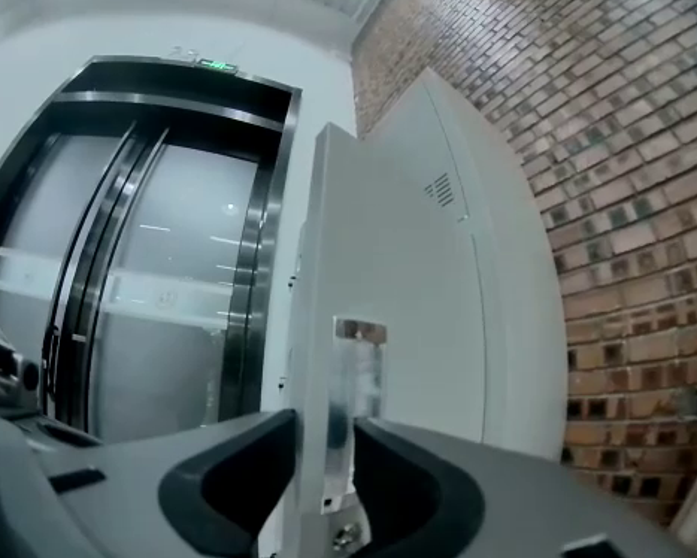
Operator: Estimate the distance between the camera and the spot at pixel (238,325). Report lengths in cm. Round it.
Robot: Roughly 111 centimeters from the viewpoint.
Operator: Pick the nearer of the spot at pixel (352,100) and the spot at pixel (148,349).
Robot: Should be the spot at pixel (148,349).
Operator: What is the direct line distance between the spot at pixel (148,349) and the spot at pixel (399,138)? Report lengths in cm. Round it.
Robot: roughly 136 centimeters
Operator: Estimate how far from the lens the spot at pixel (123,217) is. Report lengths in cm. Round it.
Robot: Somewhere near 91 centimeters.
